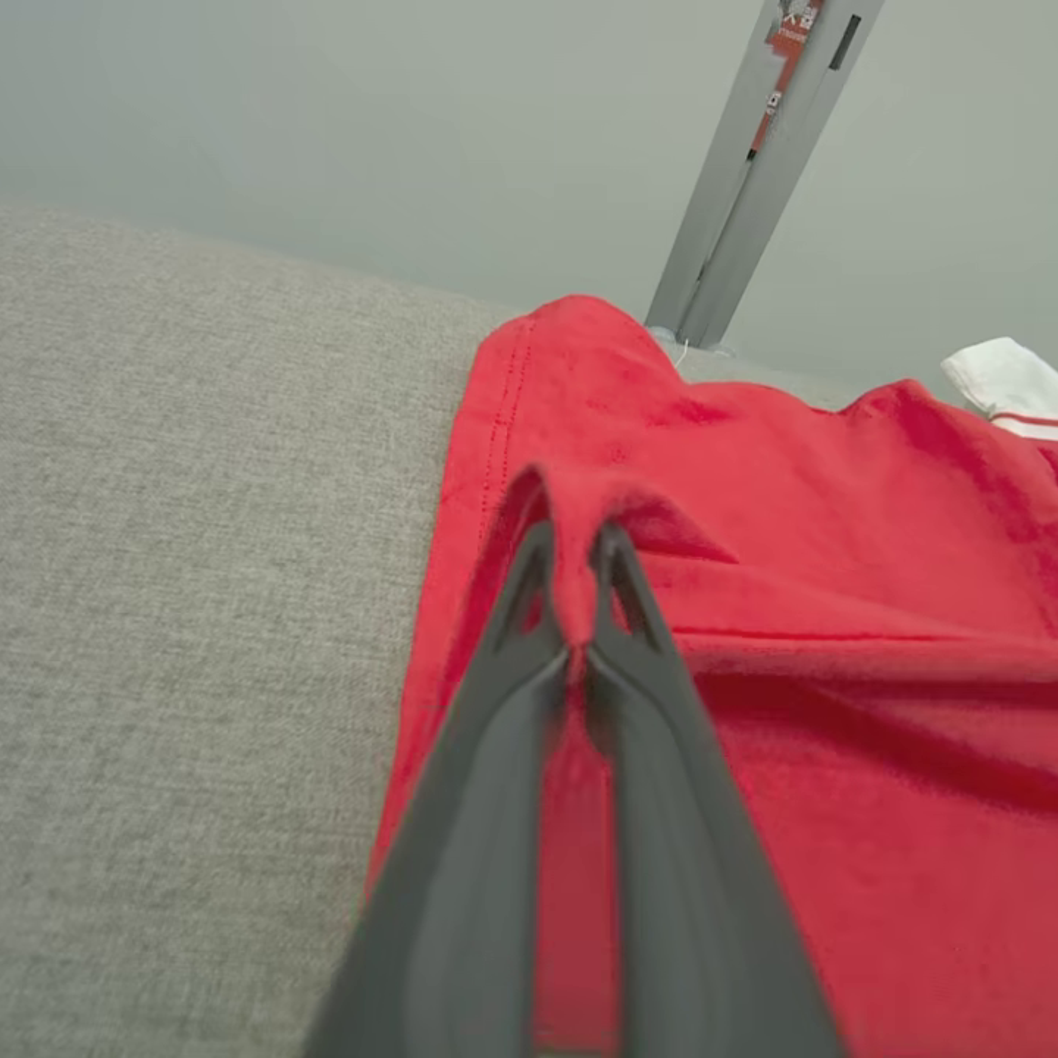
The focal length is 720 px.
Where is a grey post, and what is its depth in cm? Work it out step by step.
Location: (738, 193)
Edges: (713, 138), (798, 179)
Size in the image = sqrt((798 - 713)^2 + (179 - 138)^2) = 94 px
True size: about 7.6 cm
Distance from the camera = focal length * true size / size in the image = 720 * 7.6 / 94 = 58.2 cm
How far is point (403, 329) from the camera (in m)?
0.26
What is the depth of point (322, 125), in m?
0.50
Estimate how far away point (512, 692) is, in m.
0.08
